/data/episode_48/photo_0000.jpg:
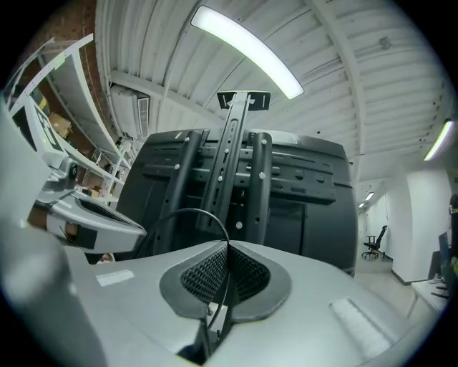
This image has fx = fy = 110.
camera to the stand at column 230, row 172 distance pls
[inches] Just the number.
11.4
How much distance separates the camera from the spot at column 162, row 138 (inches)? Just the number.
21.8
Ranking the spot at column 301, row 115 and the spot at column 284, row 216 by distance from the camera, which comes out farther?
spot at column 301, row 115
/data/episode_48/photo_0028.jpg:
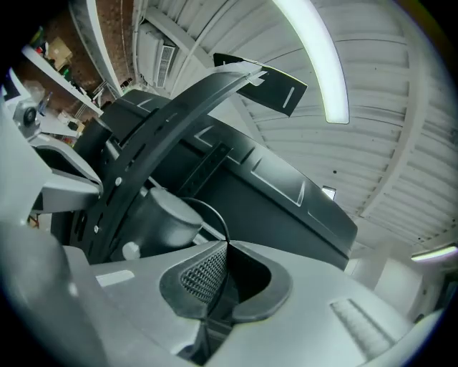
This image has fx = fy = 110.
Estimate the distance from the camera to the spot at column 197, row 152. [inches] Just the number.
8.4
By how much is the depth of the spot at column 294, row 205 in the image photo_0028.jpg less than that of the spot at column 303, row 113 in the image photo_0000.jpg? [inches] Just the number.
41.9
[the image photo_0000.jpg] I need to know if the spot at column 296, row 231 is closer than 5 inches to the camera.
No
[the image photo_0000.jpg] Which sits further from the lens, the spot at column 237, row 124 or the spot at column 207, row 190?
spot at column 237, row 124
